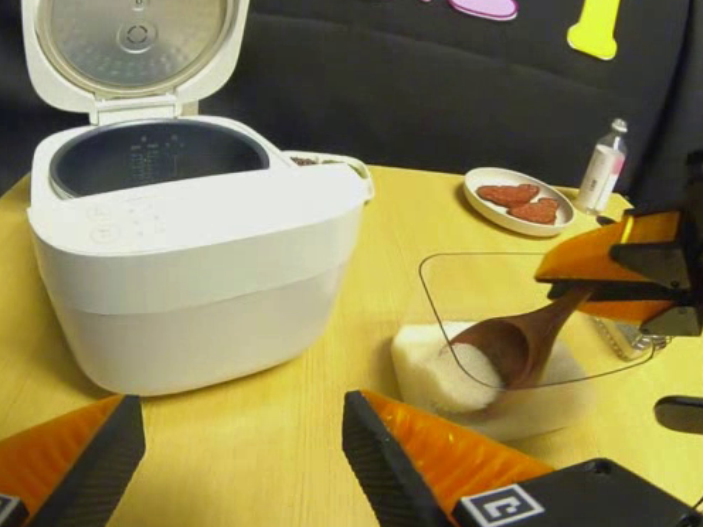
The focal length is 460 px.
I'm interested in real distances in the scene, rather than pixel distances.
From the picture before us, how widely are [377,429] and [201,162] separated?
1.379 ft

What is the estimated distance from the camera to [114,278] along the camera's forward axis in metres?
0.22

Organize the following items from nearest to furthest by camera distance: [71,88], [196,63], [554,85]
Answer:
[71,88] → [196,63] → [554,85]

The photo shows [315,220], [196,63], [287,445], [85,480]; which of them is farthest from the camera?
[196,63]

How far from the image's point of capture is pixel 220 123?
1.496 ft

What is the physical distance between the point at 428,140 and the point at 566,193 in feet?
1.05

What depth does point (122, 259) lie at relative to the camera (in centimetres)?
21.7

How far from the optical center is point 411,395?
356 mm

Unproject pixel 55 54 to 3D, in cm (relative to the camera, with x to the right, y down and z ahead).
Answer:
(-28.0, -22.9, 32.6)

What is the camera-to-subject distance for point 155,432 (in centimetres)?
29.8

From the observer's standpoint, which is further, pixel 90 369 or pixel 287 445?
pixel 287 445

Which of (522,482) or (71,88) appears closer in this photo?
(522,482)

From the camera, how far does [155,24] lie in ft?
1.21

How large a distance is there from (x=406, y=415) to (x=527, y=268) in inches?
13.37

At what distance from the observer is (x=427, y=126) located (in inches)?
32.27

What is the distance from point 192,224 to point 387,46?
0.64 m

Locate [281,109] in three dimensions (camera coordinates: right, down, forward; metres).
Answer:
(-0.117, -0.308, 0.753)

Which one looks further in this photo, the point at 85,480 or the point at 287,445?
the point at 287,445

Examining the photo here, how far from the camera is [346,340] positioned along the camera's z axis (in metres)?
0.43

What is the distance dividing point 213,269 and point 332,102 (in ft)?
2.00

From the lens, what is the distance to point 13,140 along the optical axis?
0.67 m

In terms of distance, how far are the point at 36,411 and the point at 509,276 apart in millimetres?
444

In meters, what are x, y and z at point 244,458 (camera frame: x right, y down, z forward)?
(-0.068, 0.165, 0.301)
